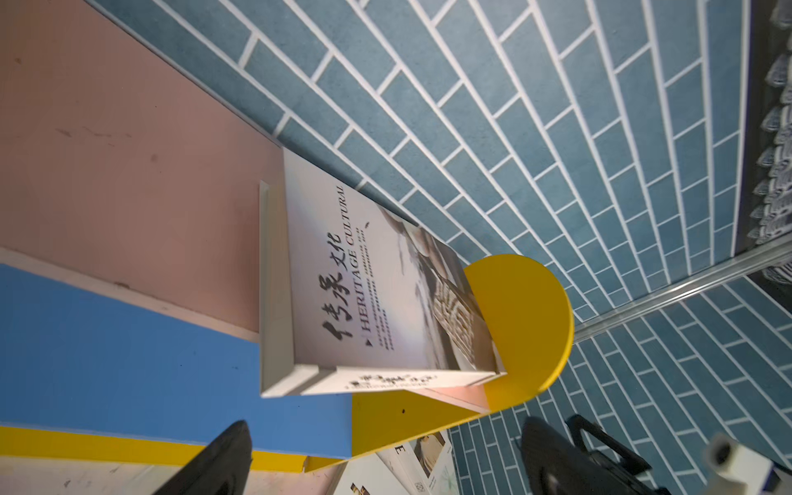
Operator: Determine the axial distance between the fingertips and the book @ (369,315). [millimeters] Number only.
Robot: 105
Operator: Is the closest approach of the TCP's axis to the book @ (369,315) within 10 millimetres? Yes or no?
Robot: no
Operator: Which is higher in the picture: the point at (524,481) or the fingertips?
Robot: the fingertips
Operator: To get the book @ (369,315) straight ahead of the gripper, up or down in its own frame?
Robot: down
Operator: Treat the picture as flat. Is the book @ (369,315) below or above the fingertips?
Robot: above
